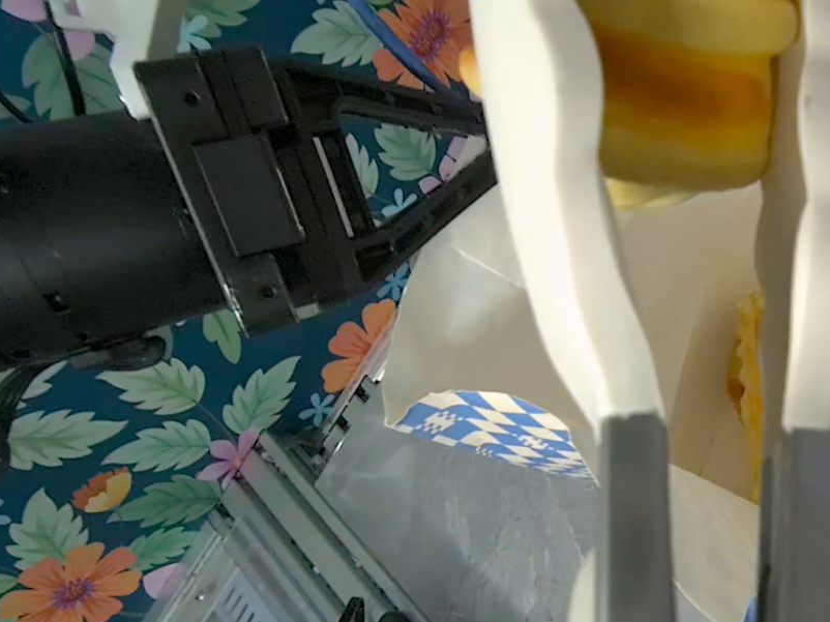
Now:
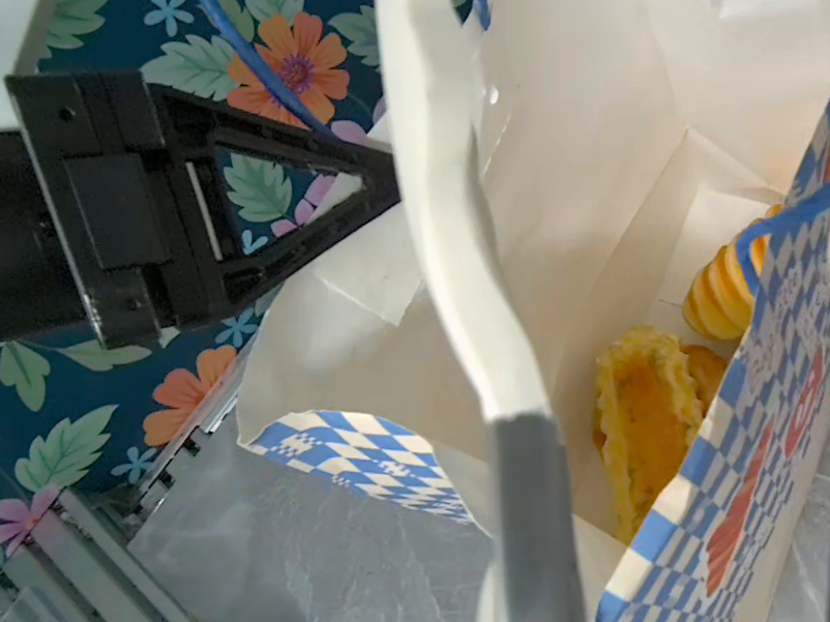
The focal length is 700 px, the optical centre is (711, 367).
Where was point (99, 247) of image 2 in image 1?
[233, 235]
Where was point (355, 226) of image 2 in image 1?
[477, 193]
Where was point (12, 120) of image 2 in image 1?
[145, 108]
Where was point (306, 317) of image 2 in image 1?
[444, 288]
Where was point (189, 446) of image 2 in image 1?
[360, 394]
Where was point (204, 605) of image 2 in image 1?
[377, 541]
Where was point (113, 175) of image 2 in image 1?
[241, 158]
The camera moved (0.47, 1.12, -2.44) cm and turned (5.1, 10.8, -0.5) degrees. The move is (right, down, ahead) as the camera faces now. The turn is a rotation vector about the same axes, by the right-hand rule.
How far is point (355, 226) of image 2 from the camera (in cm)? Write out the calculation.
Match in image 1: (477, 193)
Lens distortion: small, but non-square pixels can throw off triangulation
Estimated depth ≈ 25.4 cm
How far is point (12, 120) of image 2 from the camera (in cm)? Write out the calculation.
Match in image 1: (145, 108)
Lens distortion: small, but non-square pixels can throw off triangulation
Estimated depth ≈ 18.3 cm
